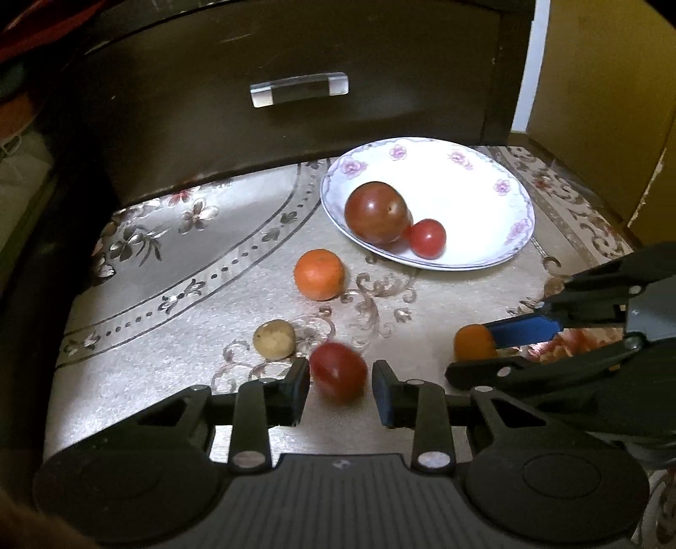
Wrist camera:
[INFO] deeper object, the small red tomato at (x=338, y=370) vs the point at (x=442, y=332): the point at (x=442, y=332)
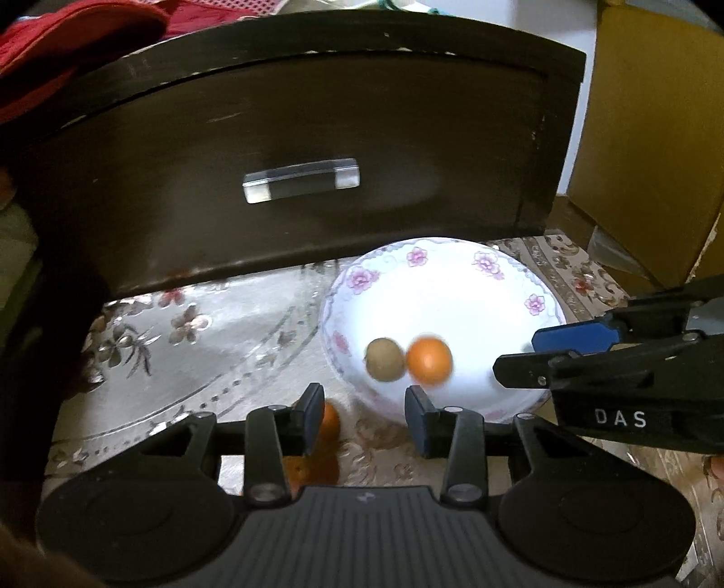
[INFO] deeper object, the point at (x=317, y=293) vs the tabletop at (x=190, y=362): the point at (x=317, y=293)
